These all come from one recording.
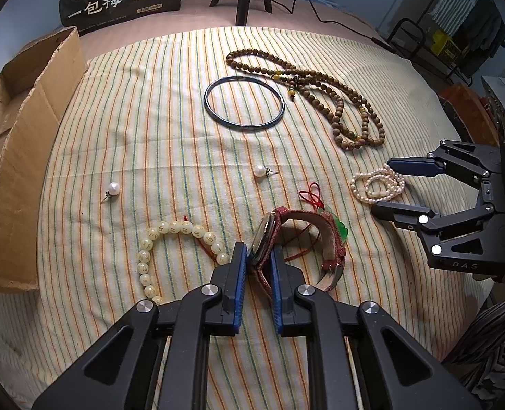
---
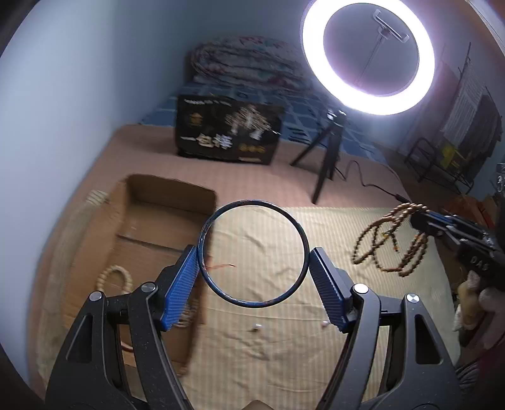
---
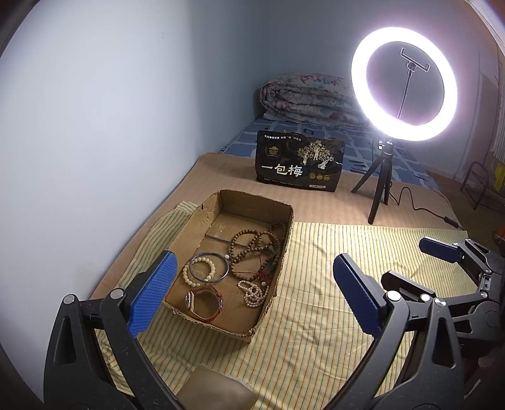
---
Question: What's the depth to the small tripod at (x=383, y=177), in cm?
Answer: 38.9 cm

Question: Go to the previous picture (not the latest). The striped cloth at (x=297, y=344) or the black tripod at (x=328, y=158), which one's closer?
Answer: The striped cloth

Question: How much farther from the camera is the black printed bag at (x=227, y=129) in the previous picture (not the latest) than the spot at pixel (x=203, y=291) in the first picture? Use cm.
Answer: 32.3 cm

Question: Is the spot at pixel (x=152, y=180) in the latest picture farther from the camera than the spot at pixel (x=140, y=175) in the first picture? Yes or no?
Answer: Yes

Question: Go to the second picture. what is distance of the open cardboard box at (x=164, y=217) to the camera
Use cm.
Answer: 29.7 cm

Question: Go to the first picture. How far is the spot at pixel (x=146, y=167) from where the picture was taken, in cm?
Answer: 13.2 cm

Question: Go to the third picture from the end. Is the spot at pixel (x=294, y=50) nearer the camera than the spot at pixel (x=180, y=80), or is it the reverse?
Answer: The spot at pixel (x=180, y=80)

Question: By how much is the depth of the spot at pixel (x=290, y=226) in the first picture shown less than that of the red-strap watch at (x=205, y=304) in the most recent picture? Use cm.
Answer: 13.0 cm

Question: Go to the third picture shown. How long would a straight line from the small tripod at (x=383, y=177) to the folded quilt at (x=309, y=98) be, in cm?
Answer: 81.9 cm

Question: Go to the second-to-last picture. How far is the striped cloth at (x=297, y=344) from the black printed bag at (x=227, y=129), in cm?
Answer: 41.8 cm

